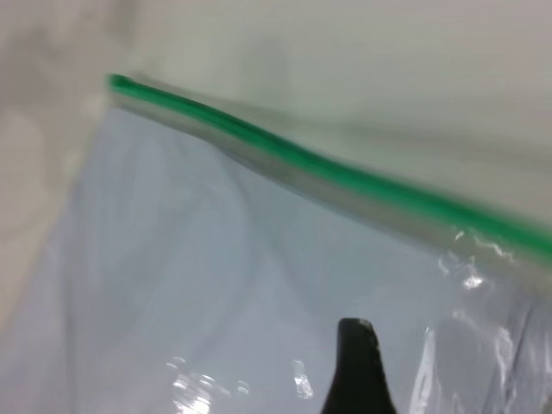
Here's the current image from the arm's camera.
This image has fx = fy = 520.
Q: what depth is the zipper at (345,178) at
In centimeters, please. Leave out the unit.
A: 23.5
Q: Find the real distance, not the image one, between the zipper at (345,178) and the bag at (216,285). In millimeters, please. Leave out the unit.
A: 85
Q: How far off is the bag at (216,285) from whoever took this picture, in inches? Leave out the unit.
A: 10.4
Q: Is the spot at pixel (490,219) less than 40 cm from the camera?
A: Yes
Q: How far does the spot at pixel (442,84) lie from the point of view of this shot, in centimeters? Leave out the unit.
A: 21.7
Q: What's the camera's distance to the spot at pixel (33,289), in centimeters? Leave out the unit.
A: 35.7
